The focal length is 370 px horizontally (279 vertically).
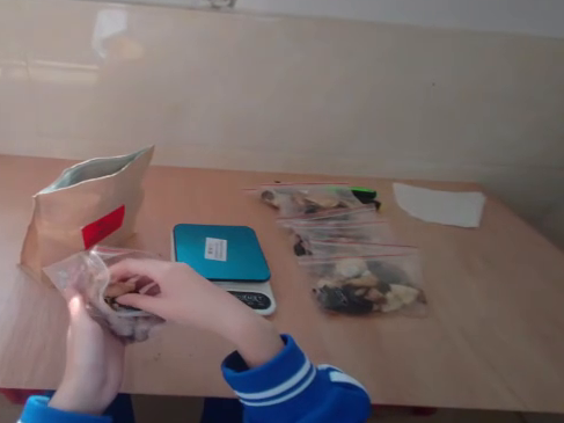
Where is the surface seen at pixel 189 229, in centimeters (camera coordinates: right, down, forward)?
(-14.0, 4.0, 56.8)

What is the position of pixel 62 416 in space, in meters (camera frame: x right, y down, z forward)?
(-0.161, 0.208, 0.256)

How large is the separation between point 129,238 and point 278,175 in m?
0.38

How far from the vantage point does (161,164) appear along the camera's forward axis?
739 millimetres

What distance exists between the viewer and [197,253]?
0.52m

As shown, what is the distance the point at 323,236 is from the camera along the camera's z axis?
0.62 metres

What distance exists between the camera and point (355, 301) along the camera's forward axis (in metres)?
0.56

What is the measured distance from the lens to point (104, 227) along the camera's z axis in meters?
0.42

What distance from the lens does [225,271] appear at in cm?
51.2

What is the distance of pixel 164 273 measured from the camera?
0.32 meters

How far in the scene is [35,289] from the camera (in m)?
0.42

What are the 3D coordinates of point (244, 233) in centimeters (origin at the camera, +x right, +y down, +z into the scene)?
(-6.0, 4.6, 59.4)

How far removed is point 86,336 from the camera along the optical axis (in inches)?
11.55
